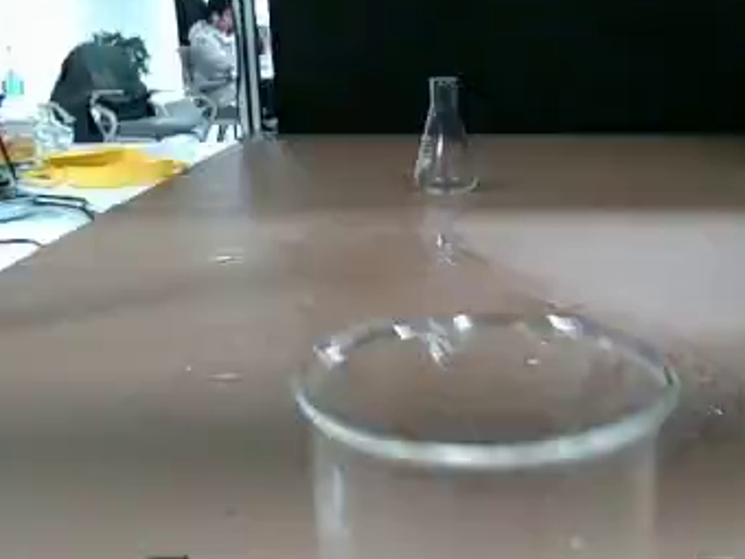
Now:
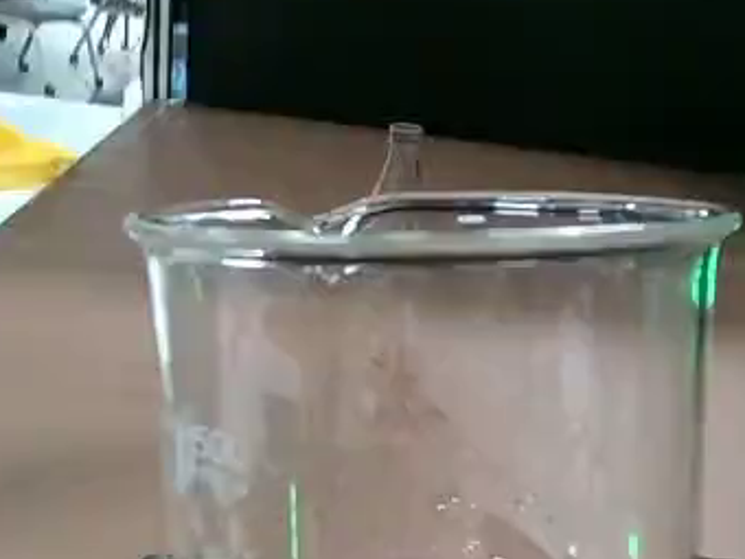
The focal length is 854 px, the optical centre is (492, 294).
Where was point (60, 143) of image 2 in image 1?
[174, 158]
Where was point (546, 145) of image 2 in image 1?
[598, 129]
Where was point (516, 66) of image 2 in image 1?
[559, 61]
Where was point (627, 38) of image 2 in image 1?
[657, 20]
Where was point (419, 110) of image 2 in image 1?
[478, 113]
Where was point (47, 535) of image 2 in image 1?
[167, 313]
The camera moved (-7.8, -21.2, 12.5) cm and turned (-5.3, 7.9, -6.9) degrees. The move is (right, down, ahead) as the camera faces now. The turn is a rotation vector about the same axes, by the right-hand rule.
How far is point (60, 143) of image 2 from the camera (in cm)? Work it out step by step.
In image 1: (174, 158)
Lens distortion: small
With the camera's turn undone = (174, 158) rotated by (5.3, -7.9, 6.9) degrees = (49, 16)
Disparity in y = 16 - 143 = -127 px
Pixels from centre = 16 - 294 = -278 px
Depth = (focal length * move down - pixels from centre * move ahead) / disparity = (854 * (-21.2) - (-278) * 12.5) / (-127) = (-18104.8 - (-3475)) / (-127) = -14629.8 / (-127) = 115.2 cm
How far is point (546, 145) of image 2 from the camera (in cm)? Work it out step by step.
In image 1: (598, 129)
Lens distortion: small
With the camera's turn undone = (598, 129) rotated by (5.3, -7.9, 6.9) degrees = (505, 54)
Disparity in y = 54 - 145 = -91 px
Pixels from centre = 54 - 294 = -240 px
Depth = (focal length * move down - pixels from centre * move ahead) / disparity = (854 * (-21.2) - (-240) * 12.5) / (-91) = (-18104.8 - (-3000)) / (-91) = -15104.8 / (-91) = 166.0 cm
